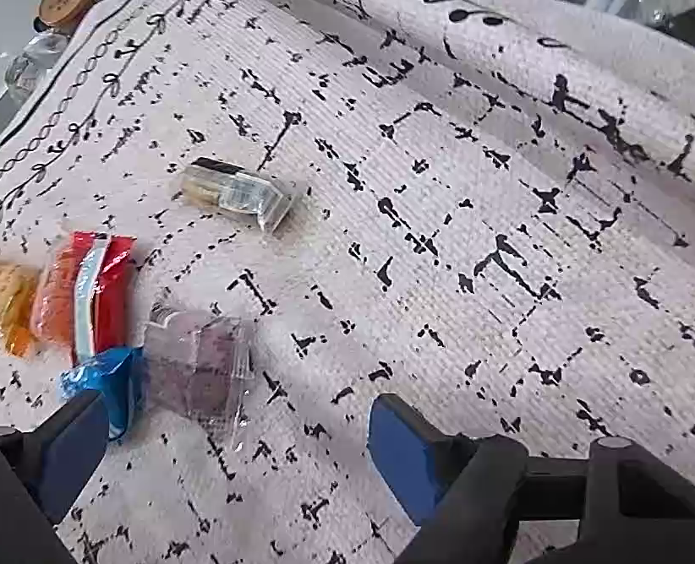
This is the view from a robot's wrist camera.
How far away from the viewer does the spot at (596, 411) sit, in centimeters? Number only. 16.9
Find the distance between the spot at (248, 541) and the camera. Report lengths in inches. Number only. 8.3
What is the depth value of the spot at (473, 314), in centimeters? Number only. 19.7
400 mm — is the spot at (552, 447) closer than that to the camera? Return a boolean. True
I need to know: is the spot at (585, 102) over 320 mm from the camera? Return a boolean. False
